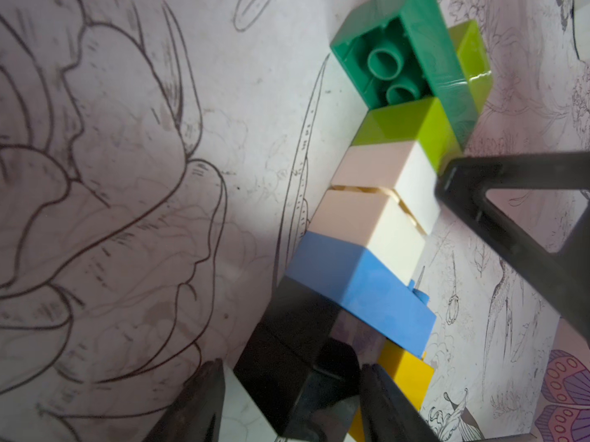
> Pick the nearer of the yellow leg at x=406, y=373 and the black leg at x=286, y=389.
the black leg
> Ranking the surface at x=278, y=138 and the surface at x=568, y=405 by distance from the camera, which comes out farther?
the surface at x=568, y=405
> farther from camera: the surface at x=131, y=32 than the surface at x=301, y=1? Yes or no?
no
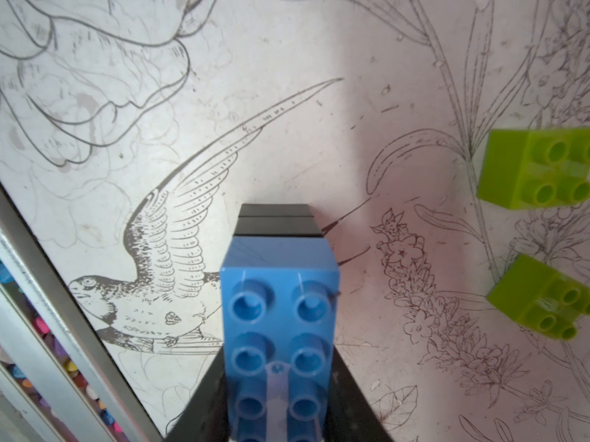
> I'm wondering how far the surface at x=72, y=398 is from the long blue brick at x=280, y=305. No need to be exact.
approximately 169 mm
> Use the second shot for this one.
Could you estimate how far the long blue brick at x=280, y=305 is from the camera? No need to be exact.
approximately 67 mm
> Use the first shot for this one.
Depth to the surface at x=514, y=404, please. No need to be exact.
approximately 356 mm
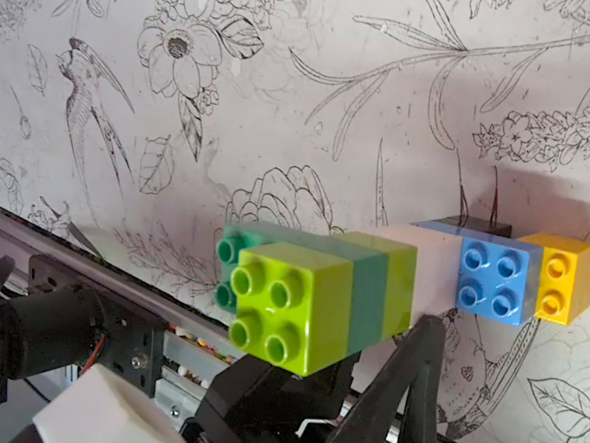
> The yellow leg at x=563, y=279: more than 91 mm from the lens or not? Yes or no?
yes
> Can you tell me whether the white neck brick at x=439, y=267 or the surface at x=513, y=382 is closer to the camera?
the white neck brick at x=439, y=267
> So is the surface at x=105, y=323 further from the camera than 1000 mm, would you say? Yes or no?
no
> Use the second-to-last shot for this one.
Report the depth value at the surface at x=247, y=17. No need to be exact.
approximately 94 mm
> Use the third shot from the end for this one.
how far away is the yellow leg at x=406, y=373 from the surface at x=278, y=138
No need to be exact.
approximately 97 mm
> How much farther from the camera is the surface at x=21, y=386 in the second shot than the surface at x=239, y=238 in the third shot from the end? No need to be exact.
40 mm
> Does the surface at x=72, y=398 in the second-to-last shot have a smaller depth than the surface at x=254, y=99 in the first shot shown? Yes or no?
no
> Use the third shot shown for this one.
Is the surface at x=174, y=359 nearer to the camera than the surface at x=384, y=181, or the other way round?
the surface at x=384, y=181
